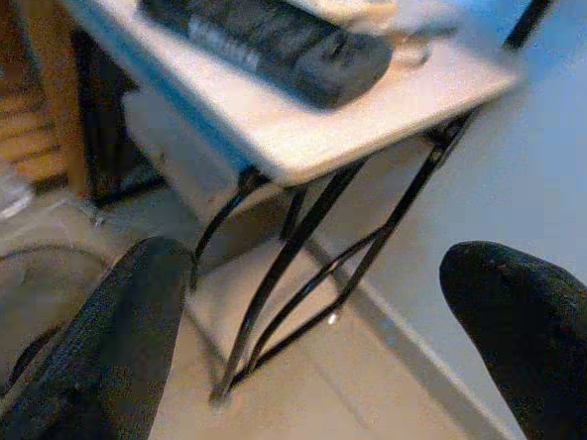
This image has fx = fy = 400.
> Relative to the camera, is point (281, 392) nearer than point (352, 29)? Reply YES or NO.
NO
> Point (433, 141) is how far from the camera? Reply in plain English.
Roughly 61.5 centimeters from the viewpoint.
> Point (425, 358) to point (367, 80), how far? Reply in plain English.
roughly 72.8 centimeters
> Could you estimate how far point (171, 346) is from the camera? Reply in plain English.
Depth: 8.8 centimeters.
